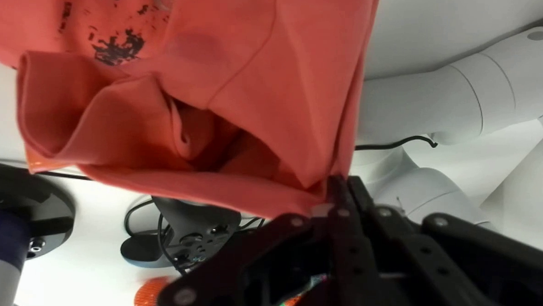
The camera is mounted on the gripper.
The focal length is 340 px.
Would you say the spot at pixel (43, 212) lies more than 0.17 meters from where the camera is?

yep

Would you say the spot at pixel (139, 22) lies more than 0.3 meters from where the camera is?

nope

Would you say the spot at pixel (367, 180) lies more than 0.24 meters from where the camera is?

yep

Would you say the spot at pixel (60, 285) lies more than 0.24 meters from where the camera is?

yep

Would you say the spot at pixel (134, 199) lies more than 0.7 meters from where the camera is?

nope

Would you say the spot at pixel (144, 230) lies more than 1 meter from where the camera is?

nope

